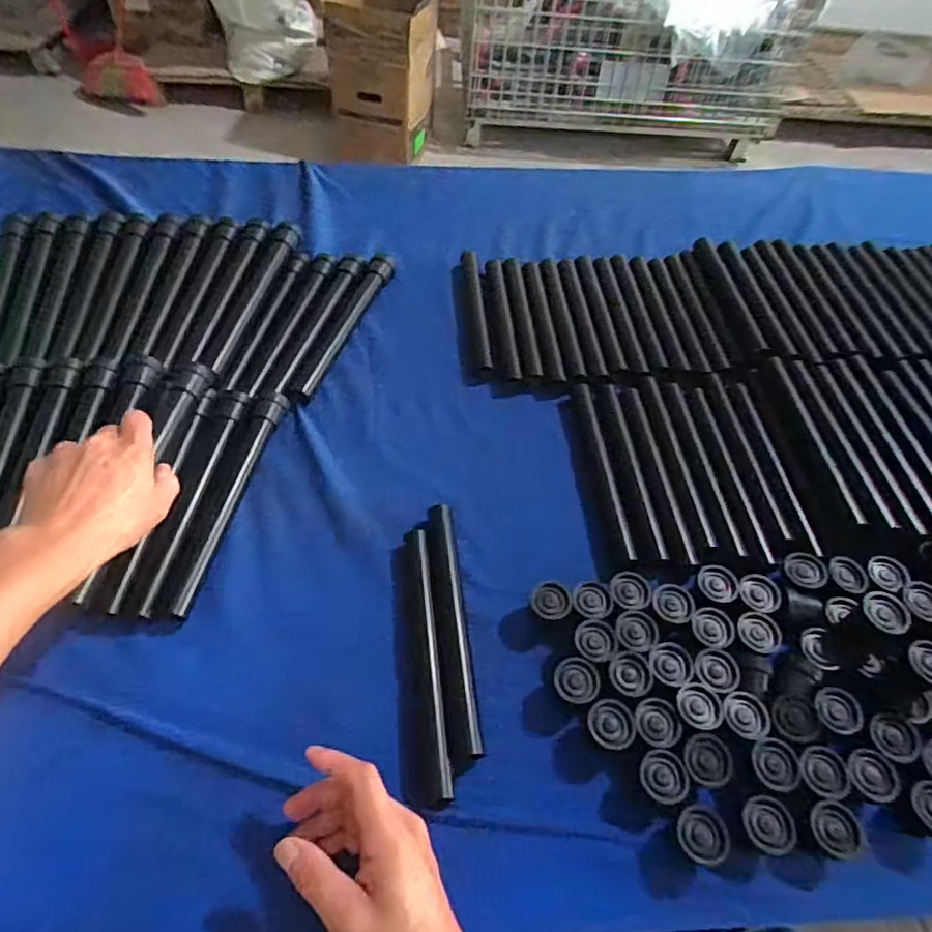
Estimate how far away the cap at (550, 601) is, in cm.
53.2
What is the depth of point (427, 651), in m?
0.488
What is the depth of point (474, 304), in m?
0.755
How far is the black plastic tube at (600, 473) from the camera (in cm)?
62.7
